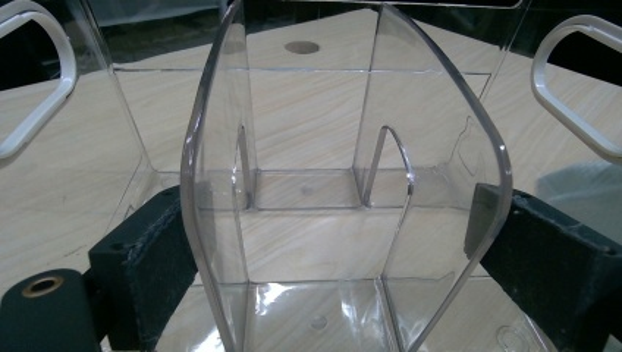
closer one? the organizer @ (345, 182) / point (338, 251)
Point (338, 251).

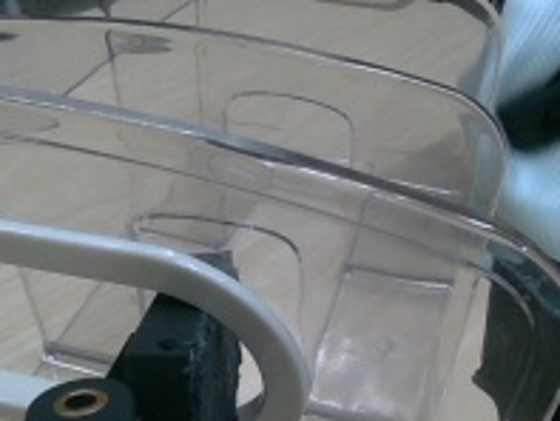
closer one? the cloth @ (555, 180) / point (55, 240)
Point (55, 240).

